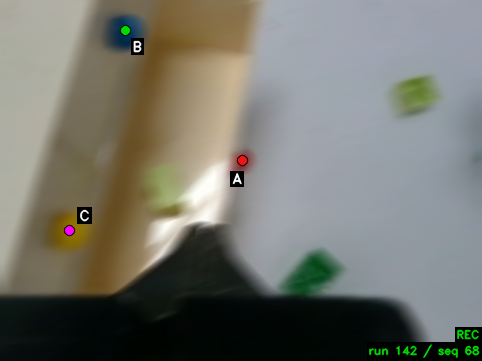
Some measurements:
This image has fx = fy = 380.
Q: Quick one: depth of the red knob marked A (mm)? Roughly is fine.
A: Maybe 273 millimeters.
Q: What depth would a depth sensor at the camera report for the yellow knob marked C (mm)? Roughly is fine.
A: I'd estimate 176 millimeters.
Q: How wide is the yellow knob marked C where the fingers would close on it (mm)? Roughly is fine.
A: I'd estimate 18 millimeters.
